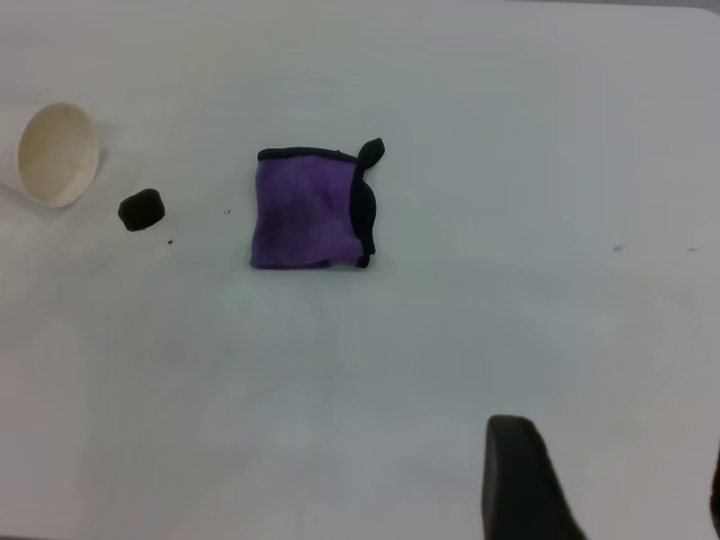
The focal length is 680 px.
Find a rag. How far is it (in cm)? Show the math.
Location: (309, 213)
Opposite edges: (257, 199), (376, 207)
Size in the image = sqrt((376 - 257)^2 + (207 - 199)^2) = 119 px
Physical size ≈ 10.4 cm
Depth = focal length * physical size / size in the image = 680 * 10.4 / 119 = 59.4 cm
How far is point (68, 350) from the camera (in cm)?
53.1
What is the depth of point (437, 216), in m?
0.59
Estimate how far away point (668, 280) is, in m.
0.55
